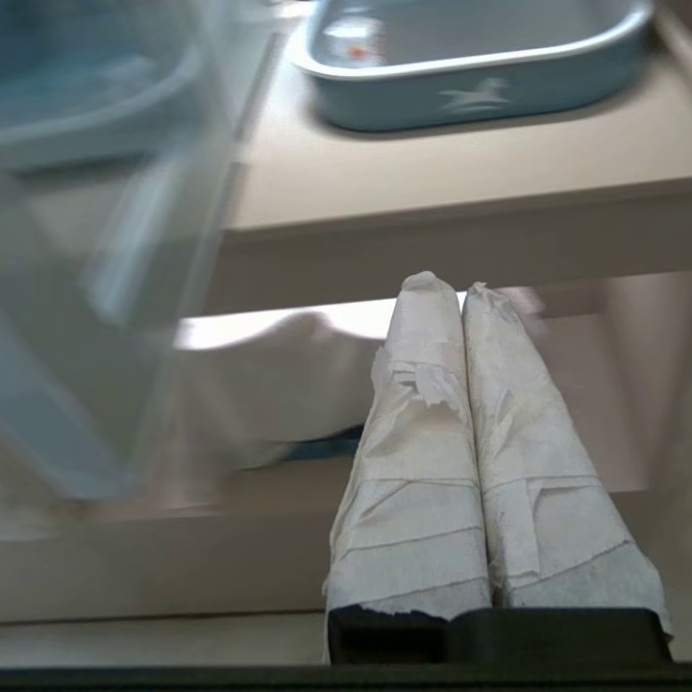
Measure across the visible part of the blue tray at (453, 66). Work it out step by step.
Real size ≈ 32.6 cm
Edges: (297, 66), (645, 66)
Size in pixels = 645 - 297 = 348 px
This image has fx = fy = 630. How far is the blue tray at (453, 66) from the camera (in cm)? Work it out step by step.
Distance from the camera = focal length × real size / size in pixels = 630 × 32.6 / 348 = 59.0 cm
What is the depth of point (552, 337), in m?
1.049
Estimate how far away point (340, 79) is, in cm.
57.1
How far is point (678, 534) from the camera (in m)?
1.190
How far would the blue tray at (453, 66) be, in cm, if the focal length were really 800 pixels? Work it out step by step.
Distance from the camera = focal length × real size / size in pixels = 800 × 32.6 / 348 = 74.9 cm
